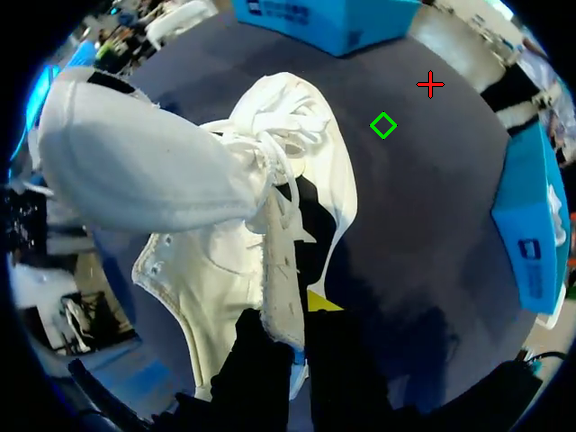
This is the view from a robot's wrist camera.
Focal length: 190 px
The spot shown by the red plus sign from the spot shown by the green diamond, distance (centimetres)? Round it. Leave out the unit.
20
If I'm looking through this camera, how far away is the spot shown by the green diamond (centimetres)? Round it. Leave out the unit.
24
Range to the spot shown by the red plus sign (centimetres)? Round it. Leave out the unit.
24
